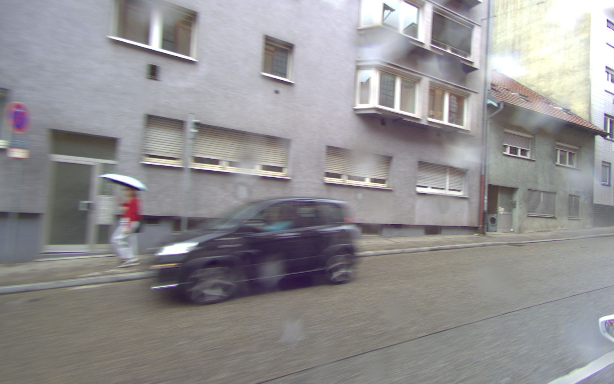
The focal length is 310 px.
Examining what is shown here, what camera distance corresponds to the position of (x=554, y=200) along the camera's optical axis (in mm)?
16534

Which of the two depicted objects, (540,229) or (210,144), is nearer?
(210,144)

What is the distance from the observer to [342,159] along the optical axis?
11028 millimetres

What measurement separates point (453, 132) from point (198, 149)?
398 inches

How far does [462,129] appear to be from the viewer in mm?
12786

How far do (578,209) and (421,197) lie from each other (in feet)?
38.8

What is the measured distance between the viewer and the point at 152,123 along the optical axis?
8.12 meters

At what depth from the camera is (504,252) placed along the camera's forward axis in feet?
29.4

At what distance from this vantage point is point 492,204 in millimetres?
16153

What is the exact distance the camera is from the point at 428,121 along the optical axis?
11955mm

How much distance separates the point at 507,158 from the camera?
14843 mm

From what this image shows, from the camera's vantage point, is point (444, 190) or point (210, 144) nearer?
point (210, 144)

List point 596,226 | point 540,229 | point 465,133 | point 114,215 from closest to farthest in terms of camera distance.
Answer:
point 114,215
point 465,133
point 540,229
point 596,226

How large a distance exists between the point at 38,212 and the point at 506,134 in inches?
702

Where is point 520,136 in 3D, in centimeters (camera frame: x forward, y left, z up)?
(1567, -1049, 275)

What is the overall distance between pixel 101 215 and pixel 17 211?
1.49 metres

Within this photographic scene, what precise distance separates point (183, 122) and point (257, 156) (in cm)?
222

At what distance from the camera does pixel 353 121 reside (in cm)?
1090

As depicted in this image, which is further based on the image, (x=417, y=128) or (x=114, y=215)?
(x=417, y=128)

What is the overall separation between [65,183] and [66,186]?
6cm

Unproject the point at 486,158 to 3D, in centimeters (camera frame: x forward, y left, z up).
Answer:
(1421, -802, 156)

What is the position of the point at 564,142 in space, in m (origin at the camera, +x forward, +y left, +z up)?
(17.16, -13.90, 2.70)

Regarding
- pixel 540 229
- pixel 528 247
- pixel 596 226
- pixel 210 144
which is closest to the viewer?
pixel 210 144
